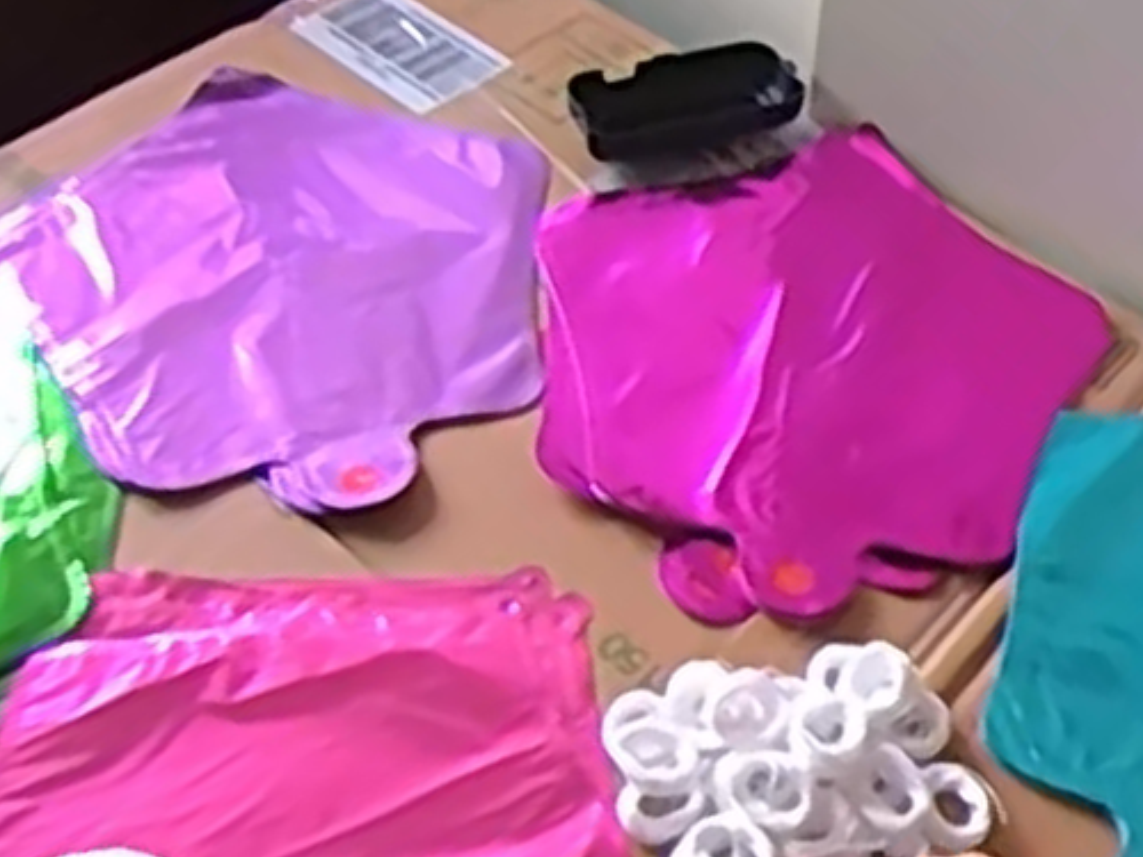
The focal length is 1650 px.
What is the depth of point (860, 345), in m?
0.68
